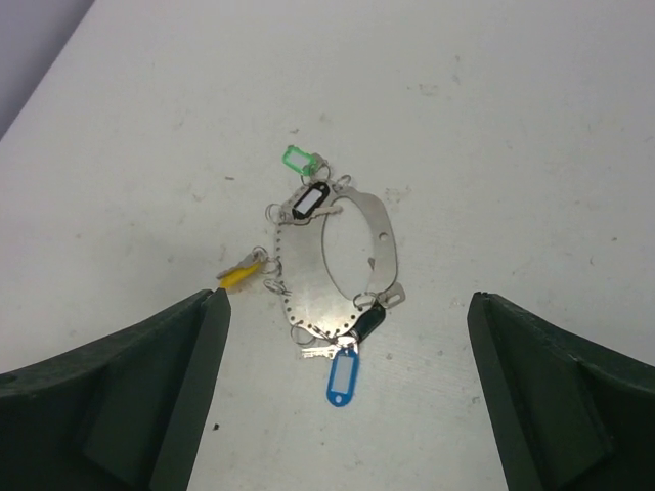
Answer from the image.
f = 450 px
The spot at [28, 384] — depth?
around 7.3 cm
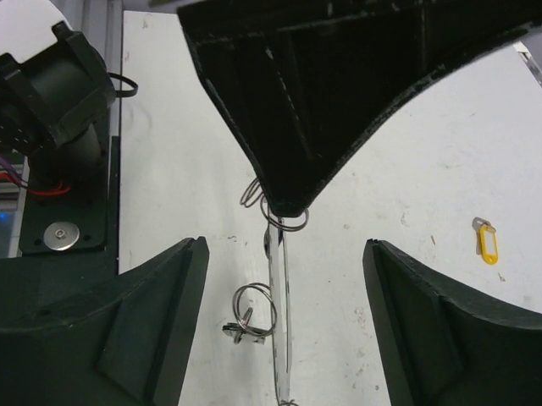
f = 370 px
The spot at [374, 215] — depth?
around 43.0 cm
